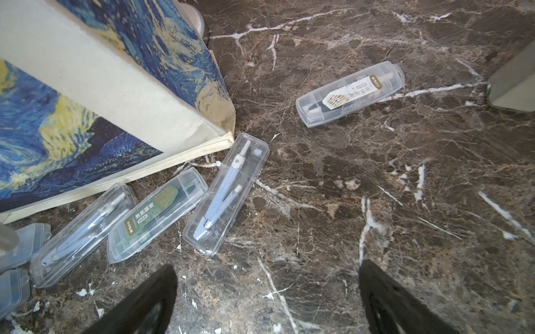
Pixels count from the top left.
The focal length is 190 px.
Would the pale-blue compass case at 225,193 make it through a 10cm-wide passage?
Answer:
Yes.
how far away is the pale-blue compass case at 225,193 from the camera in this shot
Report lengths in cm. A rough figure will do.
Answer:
23cm.
